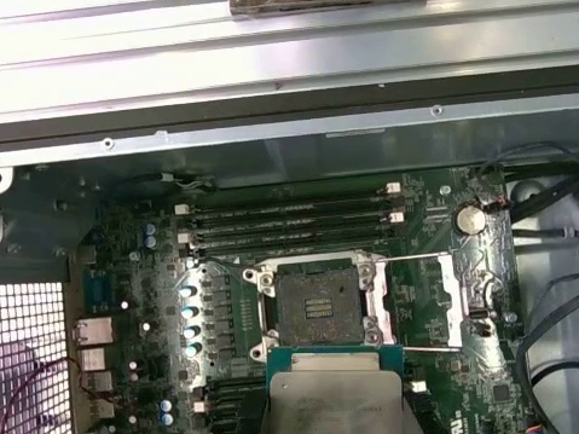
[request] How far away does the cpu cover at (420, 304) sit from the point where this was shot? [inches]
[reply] The depth is 13.2 inches.
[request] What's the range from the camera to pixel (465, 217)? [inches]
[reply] Roughly 13.2 inches.
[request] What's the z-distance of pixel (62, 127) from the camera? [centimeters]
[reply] Maybe 20.5 centimeters.
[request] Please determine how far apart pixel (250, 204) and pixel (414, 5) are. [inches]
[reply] I'd say 8.1 inches.
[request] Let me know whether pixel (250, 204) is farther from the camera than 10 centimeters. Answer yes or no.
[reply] Yes
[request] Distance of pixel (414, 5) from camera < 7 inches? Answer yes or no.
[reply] No
